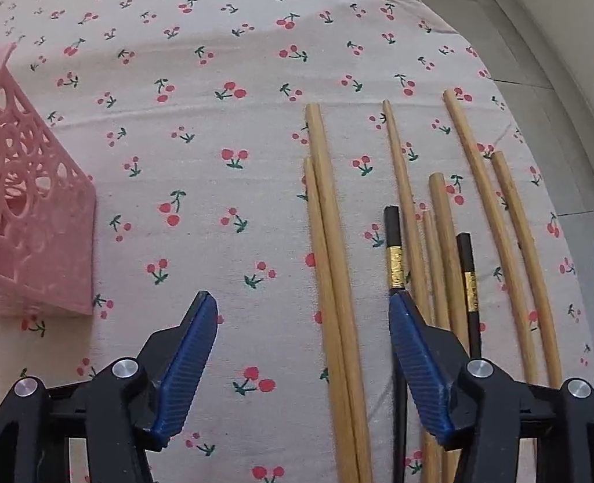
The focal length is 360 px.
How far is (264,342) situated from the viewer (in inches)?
6.06

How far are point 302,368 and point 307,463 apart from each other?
45 millimetres

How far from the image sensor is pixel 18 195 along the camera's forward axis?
0.094 m

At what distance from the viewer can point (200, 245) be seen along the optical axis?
16.5cm

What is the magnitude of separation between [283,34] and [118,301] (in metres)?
0.184

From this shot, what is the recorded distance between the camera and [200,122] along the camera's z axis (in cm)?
18.6

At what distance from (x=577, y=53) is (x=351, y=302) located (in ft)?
2.414

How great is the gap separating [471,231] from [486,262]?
1.9cm

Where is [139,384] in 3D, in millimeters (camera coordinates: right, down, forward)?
(-37, 34, 74)

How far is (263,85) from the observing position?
0.641 feet

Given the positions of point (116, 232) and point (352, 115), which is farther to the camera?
point (352, 115)

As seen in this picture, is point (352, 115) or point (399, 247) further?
point (352, 115)

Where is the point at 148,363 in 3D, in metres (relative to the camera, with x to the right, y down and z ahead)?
(-0.038, 0.032, 0.082)

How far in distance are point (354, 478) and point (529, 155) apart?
0.729 feet

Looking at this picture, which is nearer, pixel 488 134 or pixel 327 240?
pixel 327 240

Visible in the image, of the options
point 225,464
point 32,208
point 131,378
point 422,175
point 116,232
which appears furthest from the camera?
point 422,175

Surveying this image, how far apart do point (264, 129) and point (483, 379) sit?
161 mm

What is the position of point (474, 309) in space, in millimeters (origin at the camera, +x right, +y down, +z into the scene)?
(88, 35, 161)

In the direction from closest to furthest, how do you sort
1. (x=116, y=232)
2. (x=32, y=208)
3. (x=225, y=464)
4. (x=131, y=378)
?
(x=131, y=378)
(x=32, y=208)
(x=225, y=464)
(x=116, y=232)

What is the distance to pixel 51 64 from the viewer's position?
18.4cm

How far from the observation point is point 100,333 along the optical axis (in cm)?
14.7

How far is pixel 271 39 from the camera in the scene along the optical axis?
20.1 centimetres

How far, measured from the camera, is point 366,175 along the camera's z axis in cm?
18.5
